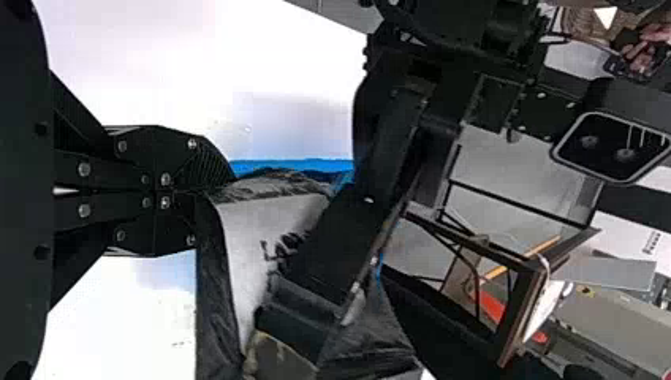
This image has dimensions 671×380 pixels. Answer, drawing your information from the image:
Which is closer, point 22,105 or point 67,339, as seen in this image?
point 22,105

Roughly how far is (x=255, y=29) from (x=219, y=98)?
0.10 meters

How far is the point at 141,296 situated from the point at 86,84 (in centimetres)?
23.6

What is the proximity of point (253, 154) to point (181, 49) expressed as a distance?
0.500 feet

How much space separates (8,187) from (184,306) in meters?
0.39

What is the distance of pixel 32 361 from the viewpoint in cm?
9.9

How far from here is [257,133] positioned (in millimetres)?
459

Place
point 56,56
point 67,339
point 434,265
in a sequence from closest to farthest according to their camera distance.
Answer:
point 56,56
point 67,339
point 434,265

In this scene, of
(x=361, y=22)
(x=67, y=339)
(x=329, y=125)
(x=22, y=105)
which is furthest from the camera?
(x=361, y=22)

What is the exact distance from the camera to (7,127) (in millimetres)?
91

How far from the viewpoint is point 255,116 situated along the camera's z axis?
1.474 ft

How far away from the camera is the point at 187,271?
423 millimetres

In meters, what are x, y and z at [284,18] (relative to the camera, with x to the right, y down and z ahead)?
(-0.072, -0.216, 0.433)

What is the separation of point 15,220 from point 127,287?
13.35 inches

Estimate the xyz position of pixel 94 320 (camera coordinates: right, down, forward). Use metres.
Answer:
(-0.267, 0.143, 0.368)

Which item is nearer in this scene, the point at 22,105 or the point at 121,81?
the point at 22,105

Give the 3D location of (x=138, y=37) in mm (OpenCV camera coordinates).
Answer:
(-200, -150, 337)

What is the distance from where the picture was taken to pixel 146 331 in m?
0.41

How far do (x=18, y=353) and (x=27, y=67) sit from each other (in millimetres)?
83

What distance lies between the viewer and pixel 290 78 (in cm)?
46.6

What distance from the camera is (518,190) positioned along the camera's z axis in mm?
3338

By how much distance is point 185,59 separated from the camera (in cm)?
37.2

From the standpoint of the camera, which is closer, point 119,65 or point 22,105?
point 22,105
